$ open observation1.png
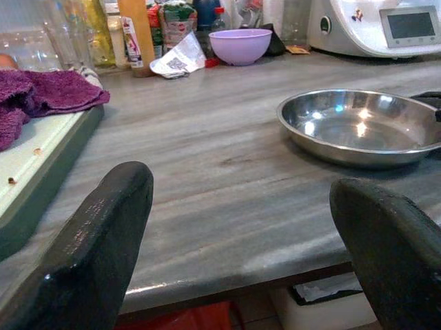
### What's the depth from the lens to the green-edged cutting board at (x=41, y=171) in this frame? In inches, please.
8.8 in from the camera.

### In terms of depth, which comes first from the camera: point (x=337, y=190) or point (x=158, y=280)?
Point (x=337, y=190) is closer.

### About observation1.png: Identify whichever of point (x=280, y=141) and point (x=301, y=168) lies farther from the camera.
Point (x=280, y=141) is further.

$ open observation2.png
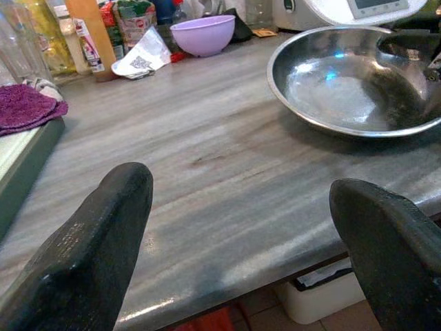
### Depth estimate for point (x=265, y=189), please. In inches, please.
Looks like 7.8 in.

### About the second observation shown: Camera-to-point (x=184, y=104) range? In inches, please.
14.5 in, roughly.

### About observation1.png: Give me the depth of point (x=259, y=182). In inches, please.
Estimated at 9.1 in.

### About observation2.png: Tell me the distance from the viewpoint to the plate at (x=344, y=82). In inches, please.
It's roughly 10.9 in from the lens.

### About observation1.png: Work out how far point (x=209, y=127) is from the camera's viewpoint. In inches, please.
It's 13.1 in away.

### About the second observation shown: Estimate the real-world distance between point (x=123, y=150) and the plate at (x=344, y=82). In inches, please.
Somewhere around 9.3 in.

